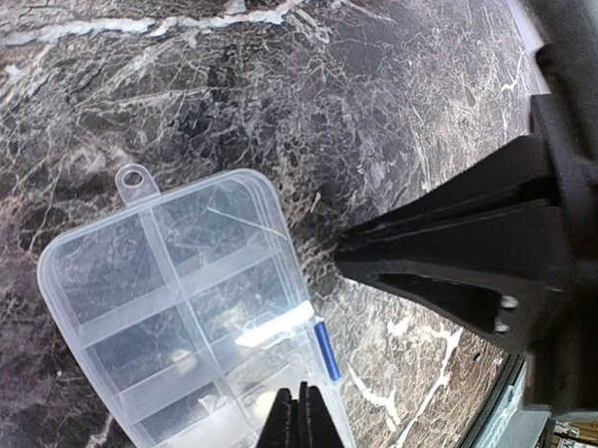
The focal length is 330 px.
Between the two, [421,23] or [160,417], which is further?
[421,23]

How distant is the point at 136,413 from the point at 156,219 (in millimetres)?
64

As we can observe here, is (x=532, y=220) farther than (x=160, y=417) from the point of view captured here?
No

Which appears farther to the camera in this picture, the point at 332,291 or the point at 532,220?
the point at 332,291

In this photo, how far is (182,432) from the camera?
9.6 cm

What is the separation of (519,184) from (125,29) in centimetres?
12.6

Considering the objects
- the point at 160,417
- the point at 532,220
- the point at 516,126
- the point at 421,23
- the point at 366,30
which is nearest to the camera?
the point at 532,220

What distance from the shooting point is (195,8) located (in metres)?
0.099

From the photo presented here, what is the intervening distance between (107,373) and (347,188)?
115 millimetres

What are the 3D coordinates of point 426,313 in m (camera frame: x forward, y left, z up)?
(0.177, -0.073, -0.051)

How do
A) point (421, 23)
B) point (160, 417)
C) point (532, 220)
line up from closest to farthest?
point (532, 220) < point (160, 417) < point (421, 23)

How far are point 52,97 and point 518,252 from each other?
0.131m

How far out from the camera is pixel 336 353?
0.137 meters

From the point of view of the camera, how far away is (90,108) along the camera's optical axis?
0.266 ft

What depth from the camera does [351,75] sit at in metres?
0.143

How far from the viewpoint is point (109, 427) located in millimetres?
82

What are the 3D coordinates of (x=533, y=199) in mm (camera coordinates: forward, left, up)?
(76, -64, 7)

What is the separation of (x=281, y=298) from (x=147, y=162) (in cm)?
6.7

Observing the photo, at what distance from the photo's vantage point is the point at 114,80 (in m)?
0.085

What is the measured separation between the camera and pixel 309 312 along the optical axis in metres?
0.128

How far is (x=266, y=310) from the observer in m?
0.117

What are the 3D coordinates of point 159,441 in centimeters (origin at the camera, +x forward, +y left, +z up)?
(9.1, 4.7, -7.5)
